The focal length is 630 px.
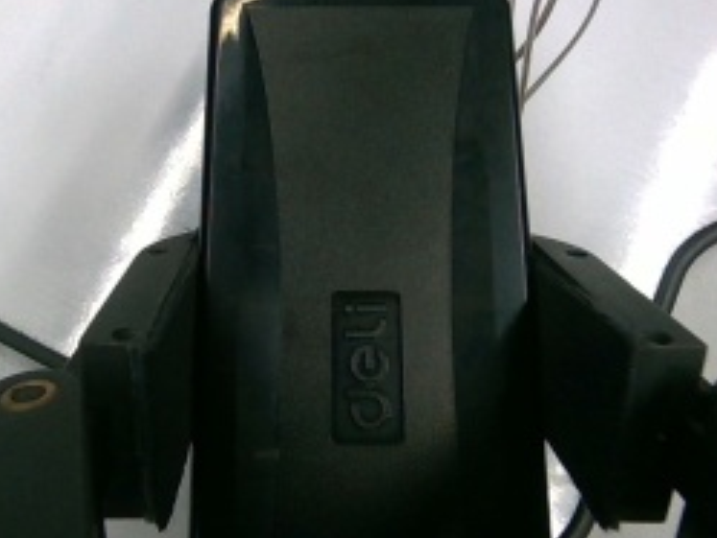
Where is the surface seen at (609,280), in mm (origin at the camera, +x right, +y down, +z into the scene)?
(31, 1, 82)

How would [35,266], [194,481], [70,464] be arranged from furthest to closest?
[35,266] > [194,481] > [70,464]

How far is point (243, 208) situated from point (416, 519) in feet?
0.145

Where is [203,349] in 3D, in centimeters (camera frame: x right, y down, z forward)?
(-2.0, 1.0, 7.9)

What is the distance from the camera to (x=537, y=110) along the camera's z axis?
12.9 cm

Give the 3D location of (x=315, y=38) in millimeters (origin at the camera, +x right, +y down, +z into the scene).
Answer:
(-6, -33, 88)

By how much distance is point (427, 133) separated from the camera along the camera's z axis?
8.7cm

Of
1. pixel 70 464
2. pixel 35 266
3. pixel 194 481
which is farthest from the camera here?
pixel 35 266

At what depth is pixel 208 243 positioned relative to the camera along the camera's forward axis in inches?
3.23

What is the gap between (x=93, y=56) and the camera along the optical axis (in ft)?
0.428

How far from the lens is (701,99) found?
0.130 m

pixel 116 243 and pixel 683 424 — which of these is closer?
pixel 683 424

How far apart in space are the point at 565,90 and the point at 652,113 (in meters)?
0.018

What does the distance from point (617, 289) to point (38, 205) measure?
0.359 feet

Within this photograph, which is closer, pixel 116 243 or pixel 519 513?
pixel 519 513

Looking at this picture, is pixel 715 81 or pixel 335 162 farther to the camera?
pixel 715 81

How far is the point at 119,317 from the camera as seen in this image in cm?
6.9

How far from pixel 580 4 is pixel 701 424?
0.098m

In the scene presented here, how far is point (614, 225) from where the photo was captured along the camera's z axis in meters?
0.126

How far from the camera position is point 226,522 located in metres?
0.075

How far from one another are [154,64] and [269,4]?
53mm

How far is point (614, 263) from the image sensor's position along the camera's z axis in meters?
0.124
